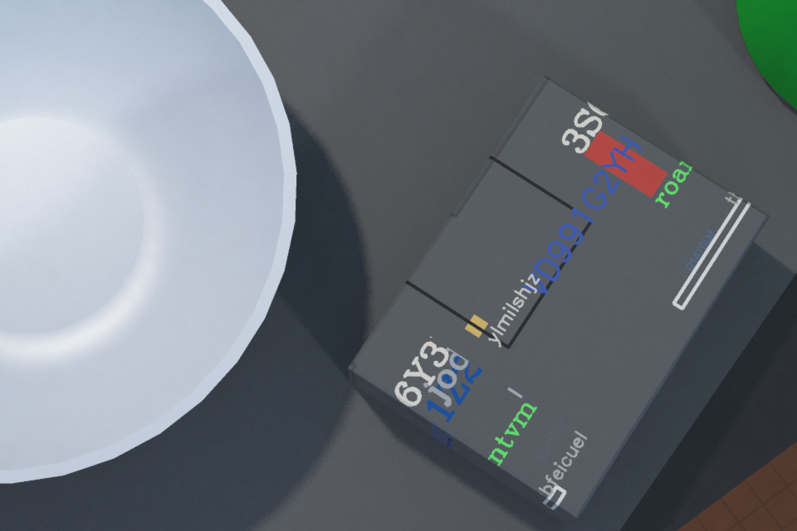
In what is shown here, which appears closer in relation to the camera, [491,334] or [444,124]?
[491,334]

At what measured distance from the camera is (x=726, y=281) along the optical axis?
17.46 inches

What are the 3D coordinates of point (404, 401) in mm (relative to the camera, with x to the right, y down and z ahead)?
(1, 32, 437)

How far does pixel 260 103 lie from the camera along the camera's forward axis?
0.445 meters

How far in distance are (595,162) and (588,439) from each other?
68 mm

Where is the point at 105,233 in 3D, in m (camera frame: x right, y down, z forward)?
(-0.075, -0.008, 0.468)

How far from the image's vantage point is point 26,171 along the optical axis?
18.57 inches

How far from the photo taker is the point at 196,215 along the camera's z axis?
0.466 meters

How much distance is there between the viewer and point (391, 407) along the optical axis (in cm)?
45.8

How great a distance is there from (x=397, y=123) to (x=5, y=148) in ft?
0.332

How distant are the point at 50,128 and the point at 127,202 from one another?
0.094 ft

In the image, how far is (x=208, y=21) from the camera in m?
0.449

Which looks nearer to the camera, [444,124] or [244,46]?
[244,46]

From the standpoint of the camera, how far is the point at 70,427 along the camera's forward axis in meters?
0.442

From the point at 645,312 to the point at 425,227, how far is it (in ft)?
0.212

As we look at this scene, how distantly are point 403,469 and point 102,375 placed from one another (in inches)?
3.09

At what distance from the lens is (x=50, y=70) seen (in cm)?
47.5

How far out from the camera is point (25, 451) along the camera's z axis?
433mm

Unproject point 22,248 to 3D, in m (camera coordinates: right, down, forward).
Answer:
(-0.096, -0.004, 0.467)

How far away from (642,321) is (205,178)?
0.380ft
